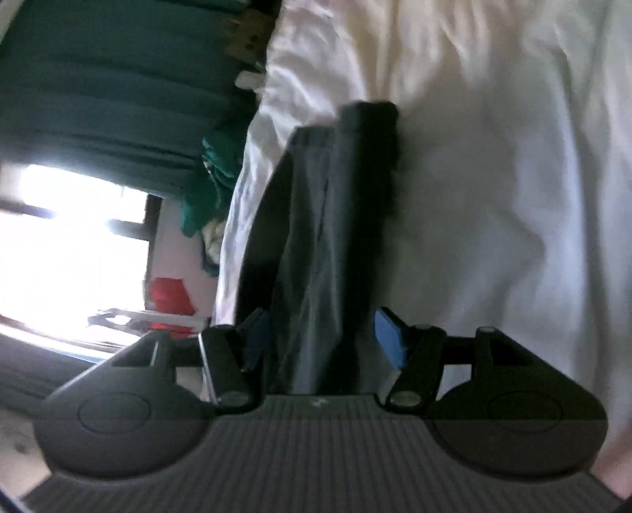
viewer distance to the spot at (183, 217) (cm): 138.8
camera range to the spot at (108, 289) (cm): 154.1
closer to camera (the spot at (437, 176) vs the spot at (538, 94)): spot at (538, 94)
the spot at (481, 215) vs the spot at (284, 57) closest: spot at (481, 215)
